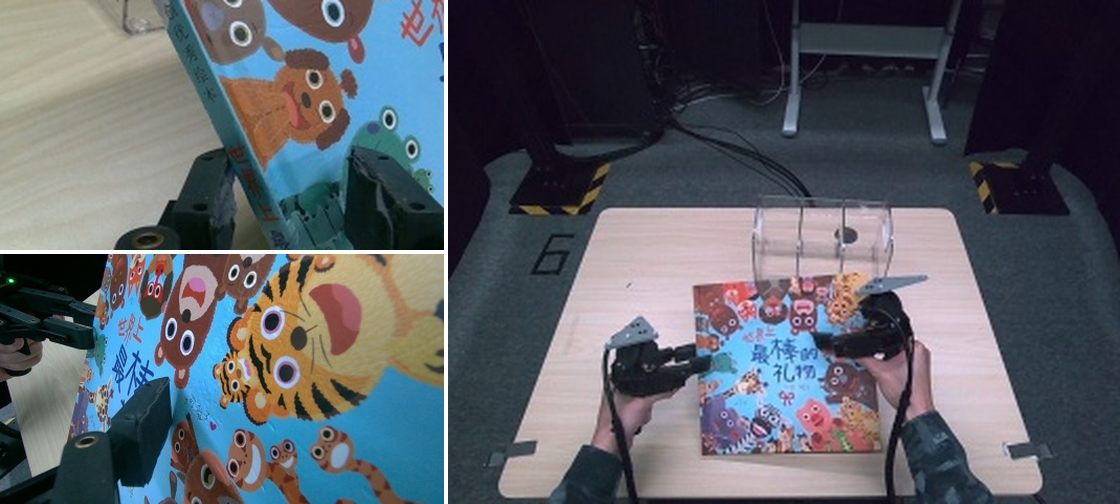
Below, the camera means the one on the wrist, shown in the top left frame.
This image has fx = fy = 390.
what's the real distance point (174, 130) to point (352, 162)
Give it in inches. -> 6.0 inches.
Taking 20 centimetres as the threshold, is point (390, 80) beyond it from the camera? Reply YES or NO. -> NO.
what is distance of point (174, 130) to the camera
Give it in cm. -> 23.3 centimetres.
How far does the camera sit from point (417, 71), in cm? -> 12.6 centimetres.
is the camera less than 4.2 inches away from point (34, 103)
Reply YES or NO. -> NO.
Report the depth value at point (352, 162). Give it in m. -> 0.093 metres.
